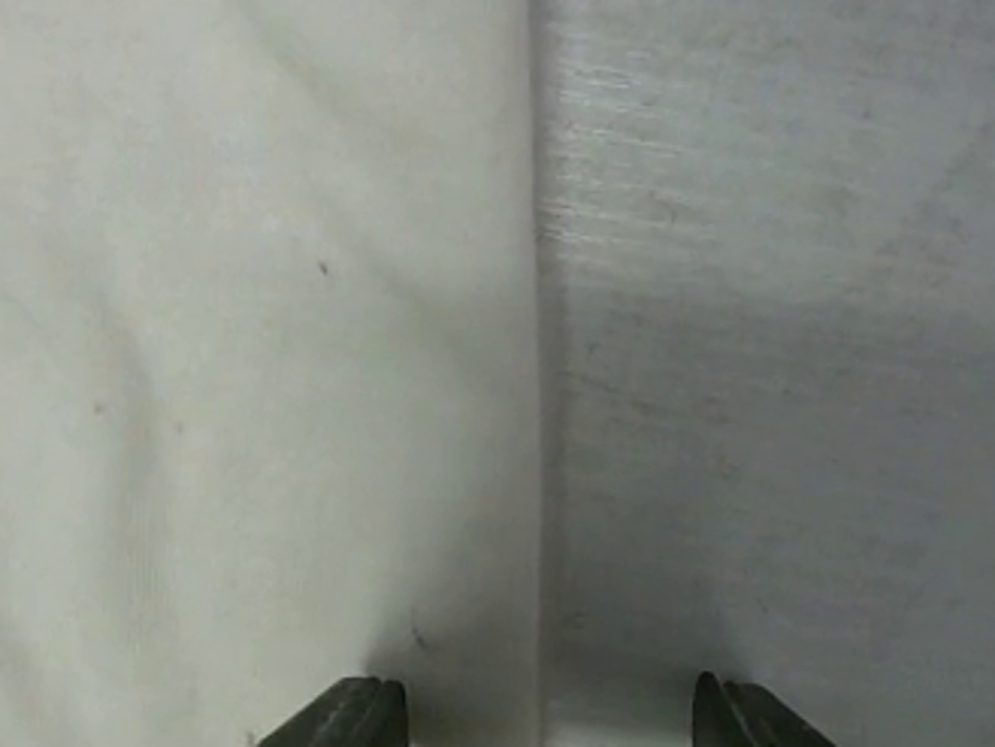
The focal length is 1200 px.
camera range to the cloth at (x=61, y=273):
13.4cm.
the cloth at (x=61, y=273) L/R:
Left.
